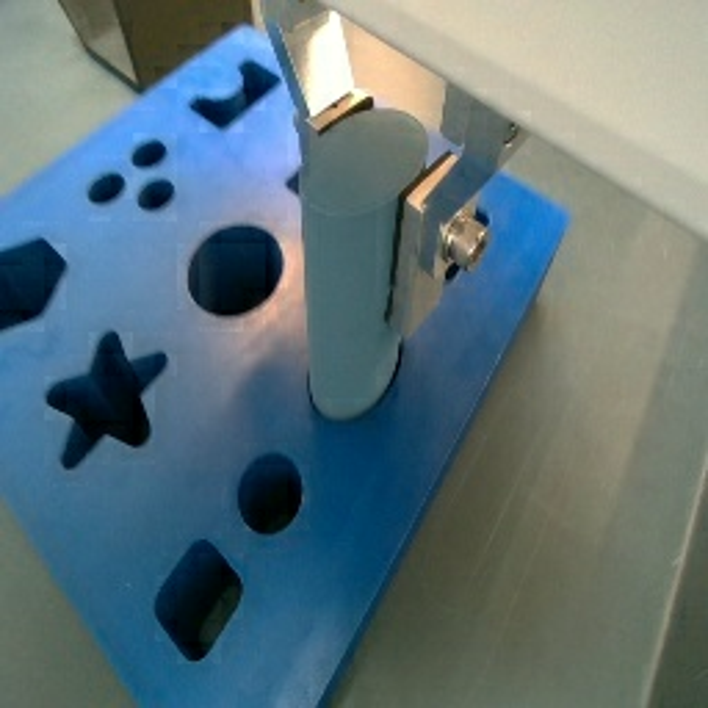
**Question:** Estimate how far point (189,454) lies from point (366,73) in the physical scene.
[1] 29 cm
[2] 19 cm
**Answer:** 1

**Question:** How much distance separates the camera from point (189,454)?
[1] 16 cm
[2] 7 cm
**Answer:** 1

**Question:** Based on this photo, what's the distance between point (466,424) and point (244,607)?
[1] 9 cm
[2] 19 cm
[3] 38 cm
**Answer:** 1

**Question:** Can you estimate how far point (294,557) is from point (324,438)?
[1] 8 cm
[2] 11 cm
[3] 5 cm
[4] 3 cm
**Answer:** 4

